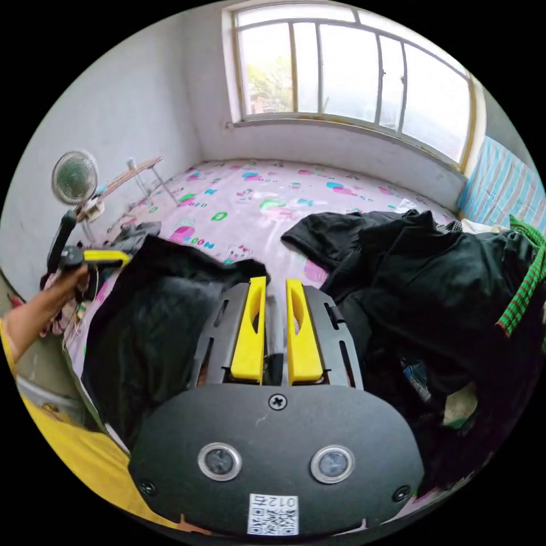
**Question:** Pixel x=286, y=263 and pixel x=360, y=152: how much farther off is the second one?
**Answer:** 498 mm

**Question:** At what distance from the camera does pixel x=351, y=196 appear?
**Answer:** 911 mm

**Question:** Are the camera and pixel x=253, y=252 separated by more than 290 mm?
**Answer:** yes

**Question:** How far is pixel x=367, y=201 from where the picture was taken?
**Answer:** 886 mm

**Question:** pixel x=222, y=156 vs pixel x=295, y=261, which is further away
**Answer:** pixel x=222, y=156

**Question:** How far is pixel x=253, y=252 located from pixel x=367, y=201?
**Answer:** 857 mm

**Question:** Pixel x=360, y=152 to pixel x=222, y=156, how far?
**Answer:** 1515 mm

